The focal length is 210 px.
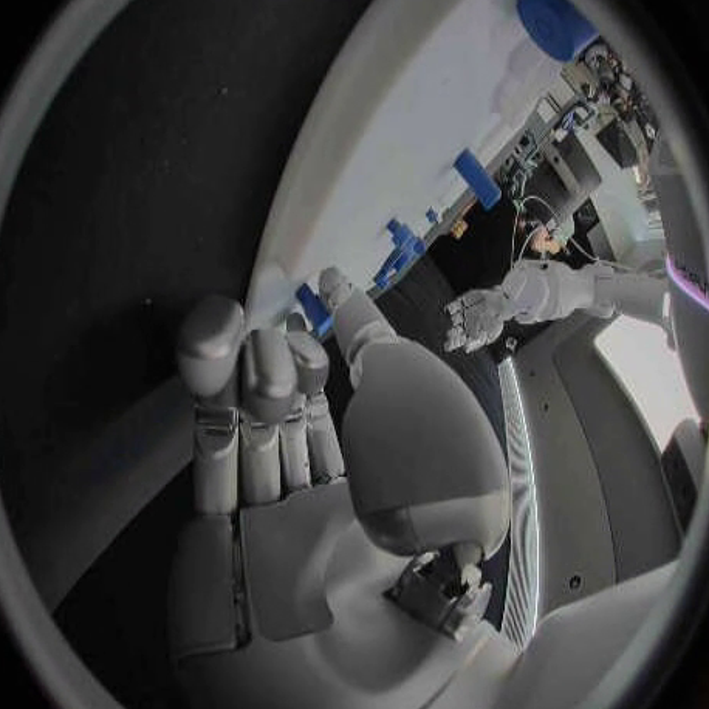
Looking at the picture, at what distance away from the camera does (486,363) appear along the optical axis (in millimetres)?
2416

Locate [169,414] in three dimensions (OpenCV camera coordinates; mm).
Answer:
(-123, 31, 103)

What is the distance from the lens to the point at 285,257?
3.04 inches

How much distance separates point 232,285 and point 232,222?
3.0 centimetres

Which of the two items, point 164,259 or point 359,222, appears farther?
point 359,222

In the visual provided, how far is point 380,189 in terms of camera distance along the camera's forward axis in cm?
8.1

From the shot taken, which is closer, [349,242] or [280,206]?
[280,206]

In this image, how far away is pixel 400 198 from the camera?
0.108m

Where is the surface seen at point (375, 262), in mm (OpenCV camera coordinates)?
(23, -79, 217)

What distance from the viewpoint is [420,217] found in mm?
214

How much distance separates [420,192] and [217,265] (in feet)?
0.435

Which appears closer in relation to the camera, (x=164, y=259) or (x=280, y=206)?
(x=164, y=259)

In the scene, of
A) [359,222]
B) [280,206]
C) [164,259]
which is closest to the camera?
[164,259]

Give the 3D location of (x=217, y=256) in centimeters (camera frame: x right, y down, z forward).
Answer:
(-5.1, -3.0, 6.5)

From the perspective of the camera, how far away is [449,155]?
0.103 m

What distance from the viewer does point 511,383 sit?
2328mm

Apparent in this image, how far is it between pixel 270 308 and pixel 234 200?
61mm

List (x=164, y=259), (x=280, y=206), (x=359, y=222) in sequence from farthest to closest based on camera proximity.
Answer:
1. (x=359, y=222)
2. (x=280, y=206)
3. (x=164, y=259)

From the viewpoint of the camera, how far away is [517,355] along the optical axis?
98.48 inches

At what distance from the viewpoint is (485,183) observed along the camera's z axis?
0.113 meters

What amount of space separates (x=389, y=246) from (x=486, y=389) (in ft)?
7.647

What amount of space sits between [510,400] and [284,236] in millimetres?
2946

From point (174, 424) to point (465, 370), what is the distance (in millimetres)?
2056
